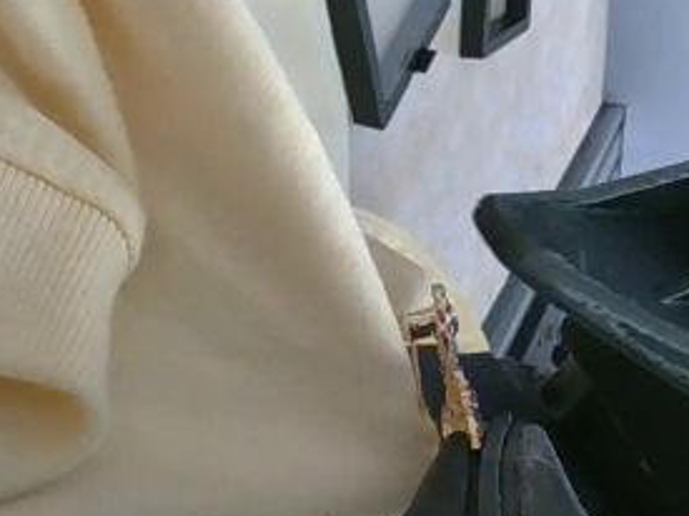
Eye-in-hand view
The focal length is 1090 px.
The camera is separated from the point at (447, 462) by 12.9cm.
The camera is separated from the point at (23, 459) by 15.8cm.
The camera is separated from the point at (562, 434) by 24.4cm.
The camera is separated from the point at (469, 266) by 50.8cm.
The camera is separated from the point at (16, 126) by 14.7cm.
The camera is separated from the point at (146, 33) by 16.7cm.
